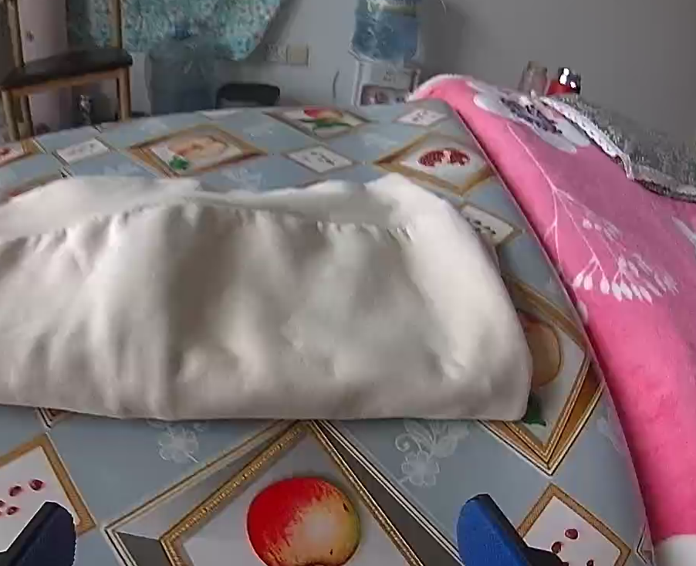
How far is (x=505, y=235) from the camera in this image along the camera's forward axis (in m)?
0.428

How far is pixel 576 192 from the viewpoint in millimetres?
543

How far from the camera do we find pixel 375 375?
0.805ft

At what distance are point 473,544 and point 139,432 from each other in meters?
0.196

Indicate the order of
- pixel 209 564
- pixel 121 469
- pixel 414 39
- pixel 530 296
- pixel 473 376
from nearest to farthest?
pixel 209 564, pixel 121 469, pixel 473 376, pixel 530 296, pixel 414 39

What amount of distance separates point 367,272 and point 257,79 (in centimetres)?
181.8

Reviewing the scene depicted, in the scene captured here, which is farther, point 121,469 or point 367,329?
point 367,329

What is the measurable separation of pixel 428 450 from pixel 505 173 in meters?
0.433

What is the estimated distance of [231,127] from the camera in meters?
0.600

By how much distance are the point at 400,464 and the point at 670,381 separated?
0.798ft

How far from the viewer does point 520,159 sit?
59.0 cm

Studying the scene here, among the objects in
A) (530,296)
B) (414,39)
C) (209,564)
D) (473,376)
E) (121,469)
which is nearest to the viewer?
(209,564)

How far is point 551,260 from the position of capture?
1.488 ft

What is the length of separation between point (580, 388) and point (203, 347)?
0.810ft

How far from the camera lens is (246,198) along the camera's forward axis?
1.298 feet

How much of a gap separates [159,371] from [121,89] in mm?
1307

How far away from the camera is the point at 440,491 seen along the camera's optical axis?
23.5 centimetres

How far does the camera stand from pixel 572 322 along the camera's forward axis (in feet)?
1.143

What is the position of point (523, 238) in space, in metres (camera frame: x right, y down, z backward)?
(0.166, -0.046, -0.427)

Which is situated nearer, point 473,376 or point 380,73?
point 473,376

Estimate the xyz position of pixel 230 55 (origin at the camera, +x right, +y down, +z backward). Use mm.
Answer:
(-432, -956, -1758)

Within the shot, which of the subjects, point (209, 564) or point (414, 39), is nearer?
point (209, 564)

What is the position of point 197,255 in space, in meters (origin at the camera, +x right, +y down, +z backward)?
(-0.093, -0.019, -0.287)
